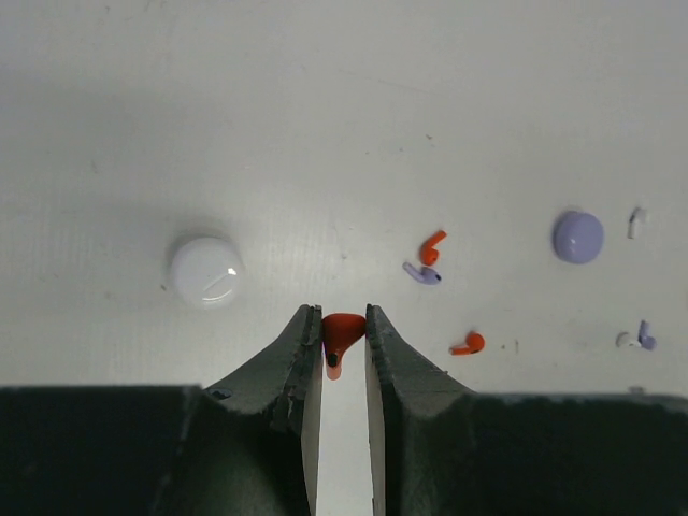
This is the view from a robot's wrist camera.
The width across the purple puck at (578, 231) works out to 5cm.
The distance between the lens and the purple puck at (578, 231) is 39cm.
